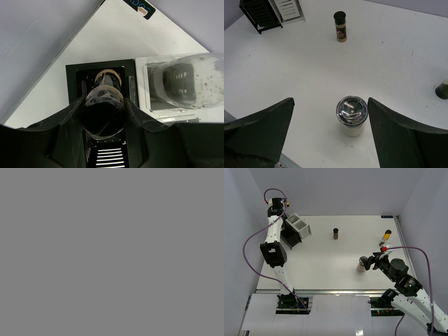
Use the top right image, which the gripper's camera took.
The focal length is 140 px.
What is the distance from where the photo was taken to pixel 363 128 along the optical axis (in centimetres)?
36.1

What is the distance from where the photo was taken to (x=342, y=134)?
0.371 m

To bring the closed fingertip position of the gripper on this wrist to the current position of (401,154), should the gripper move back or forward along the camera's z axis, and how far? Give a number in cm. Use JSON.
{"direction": "back", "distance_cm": 7.4}

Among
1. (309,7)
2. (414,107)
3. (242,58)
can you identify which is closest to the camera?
(414,107)

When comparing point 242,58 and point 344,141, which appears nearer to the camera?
point 344,141

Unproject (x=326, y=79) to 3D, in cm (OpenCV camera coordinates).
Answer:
(-3.2, -2.2, 45.9)

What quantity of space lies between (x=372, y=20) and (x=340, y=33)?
0.175m

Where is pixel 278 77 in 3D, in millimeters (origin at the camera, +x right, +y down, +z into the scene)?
(-204, -29, 486)

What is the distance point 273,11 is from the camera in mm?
563

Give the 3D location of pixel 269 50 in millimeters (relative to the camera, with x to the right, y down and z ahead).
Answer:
(-271, -144, 556)

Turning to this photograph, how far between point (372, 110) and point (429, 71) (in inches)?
15.80

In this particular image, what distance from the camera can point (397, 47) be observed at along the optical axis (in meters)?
0.488

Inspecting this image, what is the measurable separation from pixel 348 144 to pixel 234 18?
824 millimetres

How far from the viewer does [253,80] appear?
0.495m

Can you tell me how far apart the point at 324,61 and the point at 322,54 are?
0.039 metres

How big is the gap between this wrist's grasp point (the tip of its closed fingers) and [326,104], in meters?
0.271

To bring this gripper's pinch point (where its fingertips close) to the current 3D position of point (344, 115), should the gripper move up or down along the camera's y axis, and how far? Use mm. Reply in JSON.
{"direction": "down", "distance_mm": 40}

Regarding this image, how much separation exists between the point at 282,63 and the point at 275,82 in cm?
8.3

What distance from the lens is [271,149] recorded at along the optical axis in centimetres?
10.0

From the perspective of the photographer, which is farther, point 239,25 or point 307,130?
point 239,25

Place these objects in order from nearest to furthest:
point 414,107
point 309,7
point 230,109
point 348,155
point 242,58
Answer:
point 348,155, point 414,107, point 230,109, point 242,58, point 309,7

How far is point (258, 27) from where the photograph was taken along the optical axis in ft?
1.980

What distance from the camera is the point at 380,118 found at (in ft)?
0.362

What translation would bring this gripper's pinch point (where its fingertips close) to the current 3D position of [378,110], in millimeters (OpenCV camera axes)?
(42, 4, -35)

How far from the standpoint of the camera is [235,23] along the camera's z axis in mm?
676

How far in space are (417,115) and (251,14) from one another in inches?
27.31
